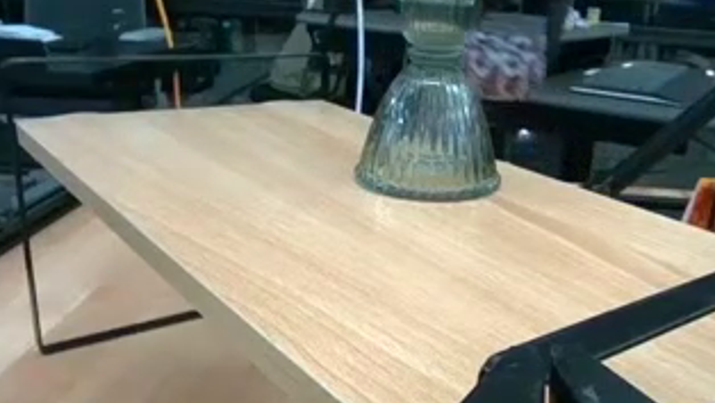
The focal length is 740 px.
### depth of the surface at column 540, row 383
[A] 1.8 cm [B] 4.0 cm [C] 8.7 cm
[C]

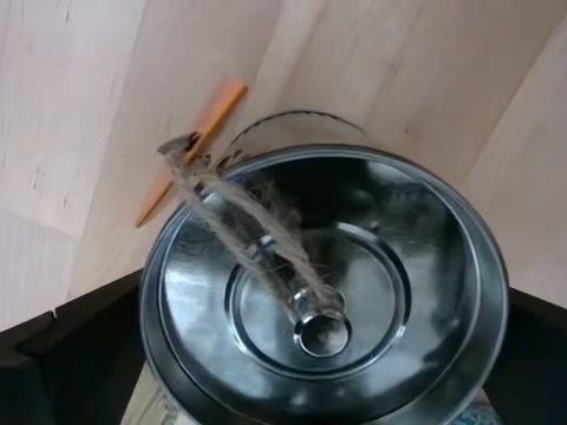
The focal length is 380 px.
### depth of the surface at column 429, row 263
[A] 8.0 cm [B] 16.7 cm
[A]

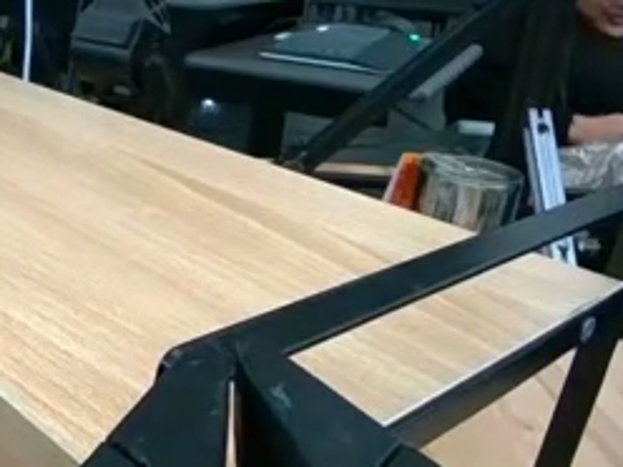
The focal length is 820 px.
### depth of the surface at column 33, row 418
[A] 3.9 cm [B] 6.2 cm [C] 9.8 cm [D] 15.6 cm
[D]

